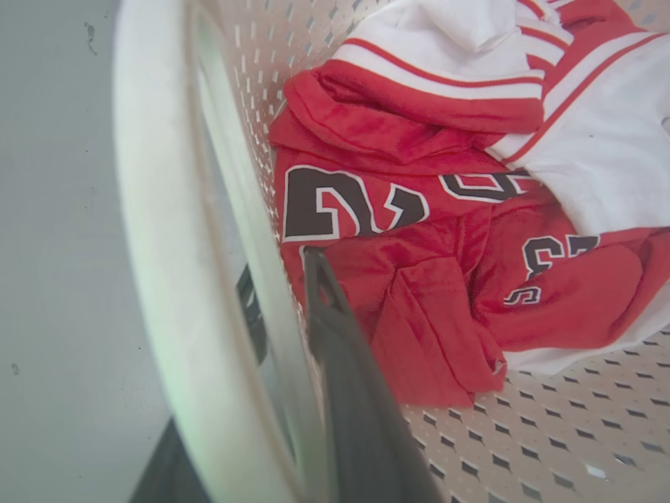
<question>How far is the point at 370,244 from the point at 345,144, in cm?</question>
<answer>Approx. 5.6 centimetres</answer>
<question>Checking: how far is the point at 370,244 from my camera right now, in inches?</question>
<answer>Approx. 7.7 inches</answer>
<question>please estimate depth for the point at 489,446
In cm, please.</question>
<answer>Approx. 16.7 centimetres</answer>
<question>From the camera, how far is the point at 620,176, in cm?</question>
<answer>Approx. 18.4 centimetres</answer>
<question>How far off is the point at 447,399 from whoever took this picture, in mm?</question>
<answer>Approx. 179 millimetres</answer>
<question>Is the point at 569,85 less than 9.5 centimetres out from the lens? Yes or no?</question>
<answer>No</answer>
